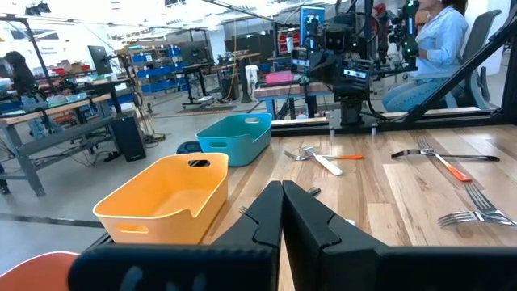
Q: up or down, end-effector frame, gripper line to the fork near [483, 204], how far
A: 144 millimeters down
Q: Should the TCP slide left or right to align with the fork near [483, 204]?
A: Right
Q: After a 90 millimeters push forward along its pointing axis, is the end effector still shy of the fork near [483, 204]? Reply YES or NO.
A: YES
